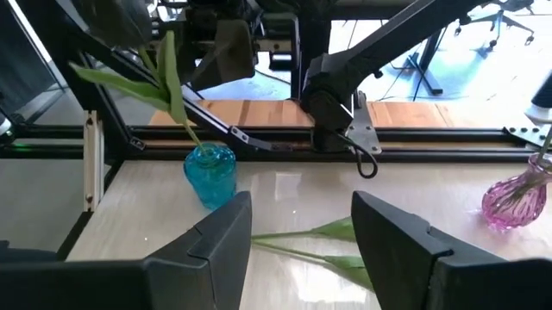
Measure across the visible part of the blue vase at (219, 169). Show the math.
True size ≈ 6.7 cm
Opposite edges: (192, 186), (235, 160)
Size in the image = √((235 - 192)² + (186 - 160)²) = 50 px
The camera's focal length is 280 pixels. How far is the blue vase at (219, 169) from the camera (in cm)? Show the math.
Distance = focal length × true size / size in the image = 280 × 6.7 / 50 = 37.5 cm
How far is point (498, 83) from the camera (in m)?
2.15
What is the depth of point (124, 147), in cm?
47.0
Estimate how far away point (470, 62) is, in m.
2.40
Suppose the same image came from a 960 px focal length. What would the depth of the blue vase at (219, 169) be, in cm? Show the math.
Distance = focal length × true size / size in the image = 960 × 6.7 / 50 = 128.6 cm
